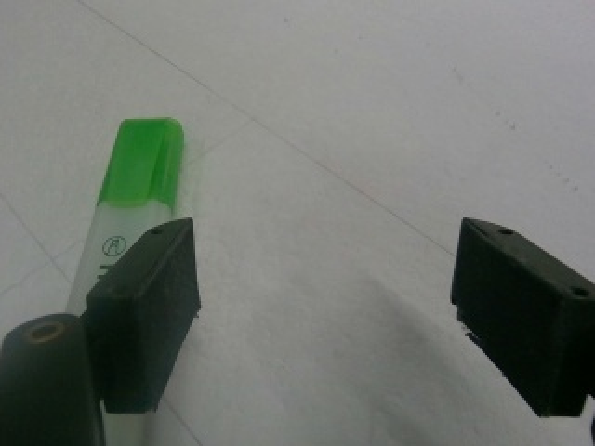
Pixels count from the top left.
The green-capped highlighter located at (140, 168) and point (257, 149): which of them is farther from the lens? Point (257, 149) lies farther out.
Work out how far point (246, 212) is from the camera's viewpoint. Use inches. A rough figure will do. Approximately 6 inches.
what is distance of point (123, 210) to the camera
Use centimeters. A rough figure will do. The depth is 13 centimeters.
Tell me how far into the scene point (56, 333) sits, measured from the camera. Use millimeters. The depth is 63 millimeters.
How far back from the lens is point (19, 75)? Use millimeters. Approximately 186 millimeters.
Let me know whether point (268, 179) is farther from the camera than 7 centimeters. yes
